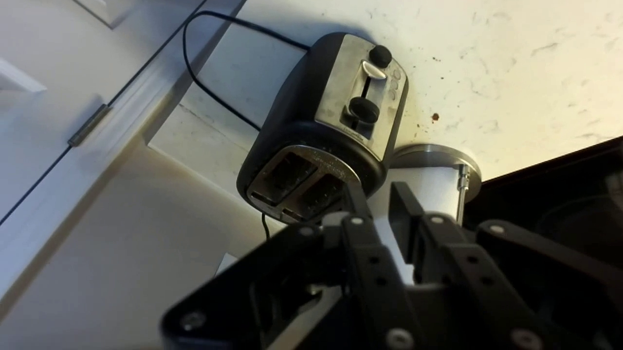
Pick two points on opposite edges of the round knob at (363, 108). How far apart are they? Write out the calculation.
Real size ≈ 3.7 cm
Endpoints: (351, 99), (376, 119)
Size in pixels = √((376 - 351)² + (119 - 99)²) = 32 px
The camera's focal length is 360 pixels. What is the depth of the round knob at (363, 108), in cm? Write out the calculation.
Depth = focal length · real size / size in pixels = 360 · 3.7 / 32 = 41.6 cm
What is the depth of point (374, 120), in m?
0.395
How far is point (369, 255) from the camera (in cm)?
10.0
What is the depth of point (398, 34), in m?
0.456
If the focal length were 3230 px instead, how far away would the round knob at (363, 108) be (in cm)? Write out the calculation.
Depth = focal length · real size / size in pixels = 3230 · 3.7 / 32 = 373.5 cm
